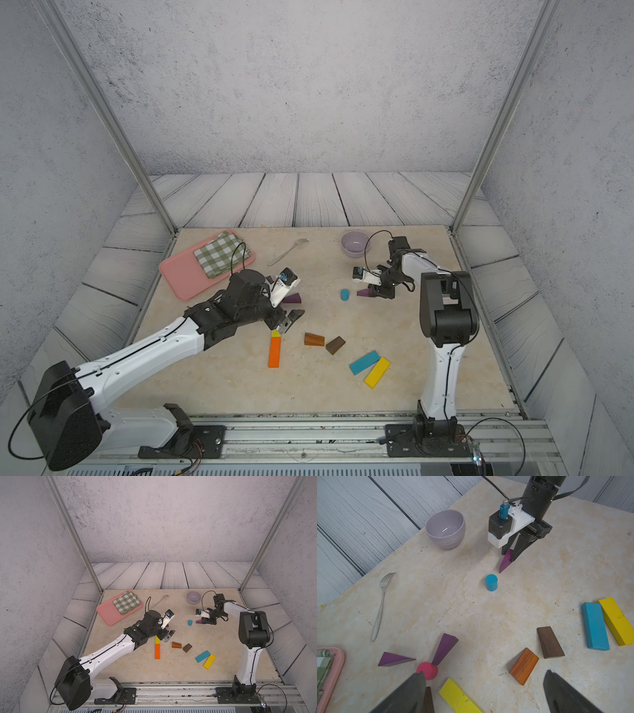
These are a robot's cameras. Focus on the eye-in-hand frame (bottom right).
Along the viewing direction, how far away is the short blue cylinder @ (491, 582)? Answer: 306 mm.
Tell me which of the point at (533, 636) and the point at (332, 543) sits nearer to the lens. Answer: The point at (533, 636).
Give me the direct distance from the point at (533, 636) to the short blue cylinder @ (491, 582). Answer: 140 mm.
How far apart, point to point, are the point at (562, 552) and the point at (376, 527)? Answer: 548 mm.
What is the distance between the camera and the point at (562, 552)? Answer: 357 mm.
